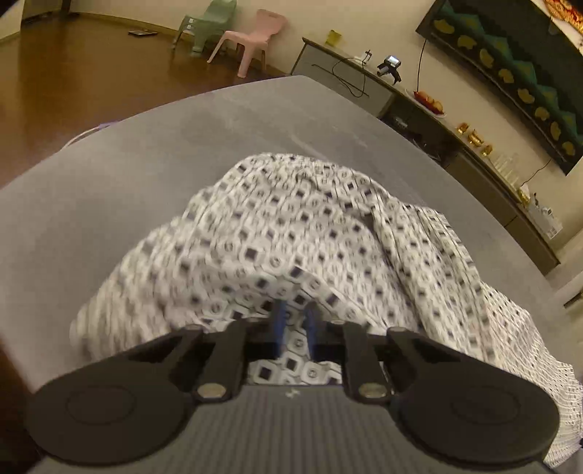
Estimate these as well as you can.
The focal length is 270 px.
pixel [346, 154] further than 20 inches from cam No.
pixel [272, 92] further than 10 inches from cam Yes.
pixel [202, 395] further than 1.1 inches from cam Yes.
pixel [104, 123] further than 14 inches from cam Yes.
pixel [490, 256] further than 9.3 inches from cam Yes.
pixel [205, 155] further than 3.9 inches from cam Yes.
